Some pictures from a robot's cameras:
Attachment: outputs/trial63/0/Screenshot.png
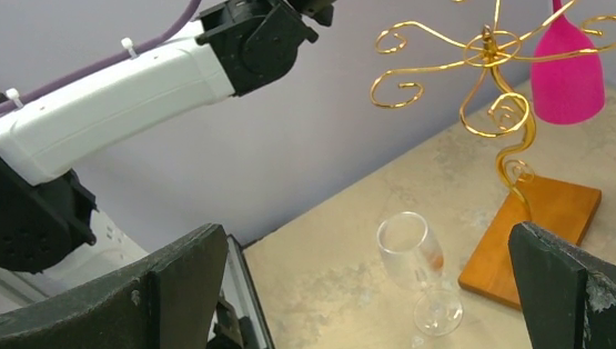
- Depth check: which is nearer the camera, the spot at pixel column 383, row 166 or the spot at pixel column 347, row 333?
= spot at pixel column 347, row 333
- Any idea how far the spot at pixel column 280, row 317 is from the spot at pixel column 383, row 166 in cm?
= 33.1
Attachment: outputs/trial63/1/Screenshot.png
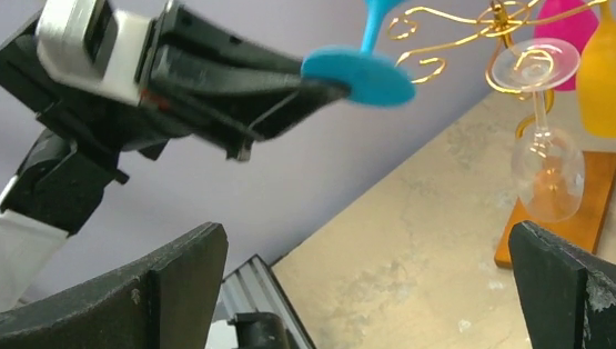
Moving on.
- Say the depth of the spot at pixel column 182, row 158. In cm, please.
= 78.2
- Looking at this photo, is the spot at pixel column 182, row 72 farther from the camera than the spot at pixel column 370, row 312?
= no
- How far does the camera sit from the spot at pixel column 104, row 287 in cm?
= 9.9
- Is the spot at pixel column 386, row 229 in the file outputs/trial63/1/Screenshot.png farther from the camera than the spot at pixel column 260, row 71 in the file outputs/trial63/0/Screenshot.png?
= yes
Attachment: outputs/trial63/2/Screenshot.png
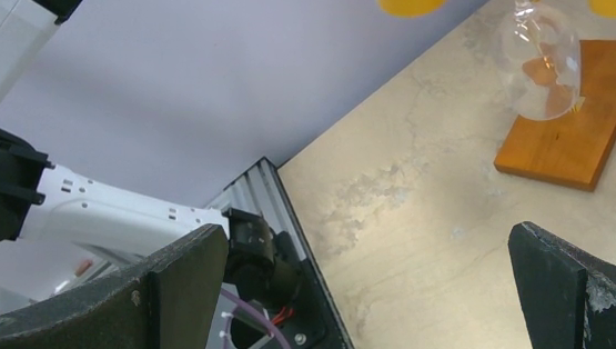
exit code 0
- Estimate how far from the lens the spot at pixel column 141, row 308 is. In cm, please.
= 10.0
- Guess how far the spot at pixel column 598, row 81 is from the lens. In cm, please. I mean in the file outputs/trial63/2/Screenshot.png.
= 54.4
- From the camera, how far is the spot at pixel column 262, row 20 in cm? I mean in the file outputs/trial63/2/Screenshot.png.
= 75.3
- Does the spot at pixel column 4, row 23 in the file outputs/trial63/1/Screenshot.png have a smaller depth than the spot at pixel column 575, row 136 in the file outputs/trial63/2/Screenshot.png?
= no
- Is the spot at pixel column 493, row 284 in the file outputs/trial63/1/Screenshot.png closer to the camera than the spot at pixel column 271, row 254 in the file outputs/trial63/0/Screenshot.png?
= yes
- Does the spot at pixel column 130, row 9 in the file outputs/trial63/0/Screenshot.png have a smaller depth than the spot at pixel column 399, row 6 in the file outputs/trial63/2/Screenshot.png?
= no
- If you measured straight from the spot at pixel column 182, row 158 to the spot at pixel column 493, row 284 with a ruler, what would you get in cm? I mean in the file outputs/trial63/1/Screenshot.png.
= 50.1
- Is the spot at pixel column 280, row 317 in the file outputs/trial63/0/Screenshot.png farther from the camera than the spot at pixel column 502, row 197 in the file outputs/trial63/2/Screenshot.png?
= yes
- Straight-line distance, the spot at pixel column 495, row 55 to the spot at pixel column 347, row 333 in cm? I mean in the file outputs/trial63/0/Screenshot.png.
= 42.4
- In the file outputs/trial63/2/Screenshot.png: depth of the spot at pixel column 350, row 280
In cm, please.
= 63.1
